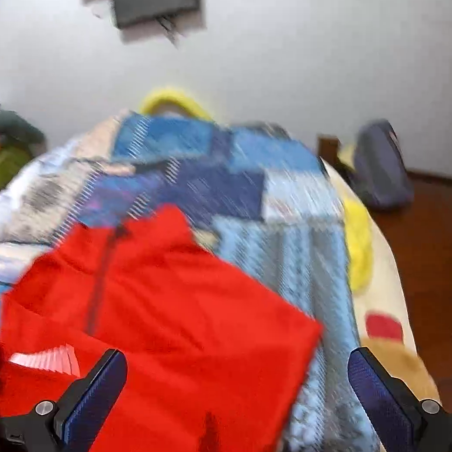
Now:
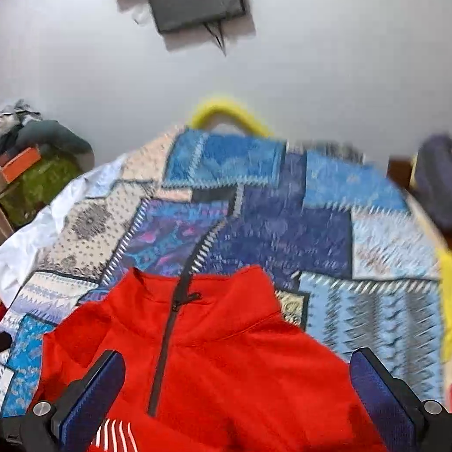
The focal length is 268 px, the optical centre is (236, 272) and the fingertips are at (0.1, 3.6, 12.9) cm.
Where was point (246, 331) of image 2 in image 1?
[165, 254]
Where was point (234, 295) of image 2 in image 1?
[157, 229]
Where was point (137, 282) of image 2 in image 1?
[82, 233]
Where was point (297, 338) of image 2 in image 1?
[206, 258]
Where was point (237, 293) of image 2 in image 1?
[159, 228]
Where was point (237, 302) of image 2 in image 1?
[159, 235]
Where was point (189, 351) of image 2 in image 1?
[121, 276]
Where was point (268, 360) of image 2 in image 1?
[183, 275]
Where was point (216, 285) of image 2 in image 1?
[144, 225]
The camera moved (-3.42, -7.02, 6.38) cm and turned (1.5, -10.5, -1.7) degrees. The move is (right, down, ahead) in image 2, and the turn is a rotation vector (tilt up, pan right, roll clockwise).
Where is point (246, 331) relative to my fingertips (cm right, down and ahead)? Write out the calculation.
Match in image 1: (165, 254)
Lens distortion: small
Corrected for the turn = (165, 254) rotated by (-1.5, 10.5, 1.7) degrees = (216, 260)
Parallax in y = 260 − 331 = -71 px
Pixels from centre = 260 − 272 = -12 px
Depth = (focal length × move down − pixels from centre × move ahead) ÷ parallax = (268 × (-7.02) − (-12) × 6.38) ÷ (-71) = (-1881.36 − (-76.56)) ÷ (-71) = -1804.8 ÷ (-71) = 25.4 cm
Right of the camera ≈ 0.9 cm
Down from the camera ≈ 5.8 cm
Offset = (right, down, depth) − fingertips = (0.9, 5.8, 25.4) − (0.1, 3.6, 12.9) = (0.8, 2.2, 12.5) cm
Between the fingers? no
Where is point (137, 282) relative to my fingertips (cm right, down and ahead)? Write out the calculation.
Match in image 1: (82, 233)
Lens distortion: too large to triangulate
Depth by eye ≈ 31.9 cm
Right of the camera ≈ -12.4 cm
Down from the camera ≈ 1.4 cm
Offset = (right, down, depth) − fingertips = (-12.4, 1.4, 31.9) − (0.1, 3.6, 12.9) = (-12.5, -2.2, 19.0) cm
Between the fingers? no
